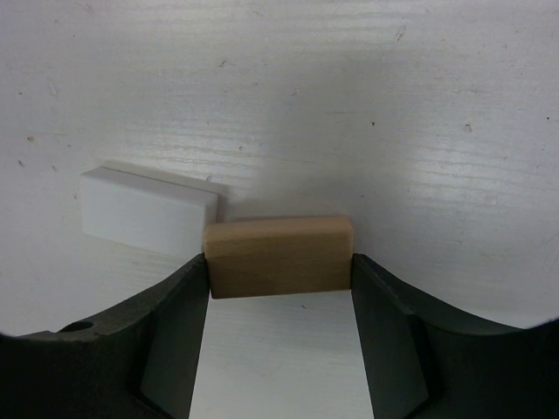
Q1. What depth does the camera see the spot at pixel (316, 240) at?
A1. The spot at pixel (316, 240) sits about 0.134 m away.

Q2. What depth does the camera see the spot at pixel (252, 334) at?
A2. The spot at pixel (252, 334) sits about 0.181 m away.

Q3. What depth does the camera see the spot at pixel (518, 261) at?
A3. The spot at pixel (518, 261) sits about 0.140 m away.

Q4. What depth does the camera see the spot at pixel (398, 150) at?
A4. The spot at pixel (398, 150) sits about 0.131 m away.

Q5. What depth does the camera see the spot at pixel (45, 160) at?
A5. The spot at pixel (45, 160) sits about 0.159 m away.

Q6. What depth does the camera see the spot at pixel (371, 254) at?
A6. The spot at pixel (371, 254) sits about 0.150 m away.

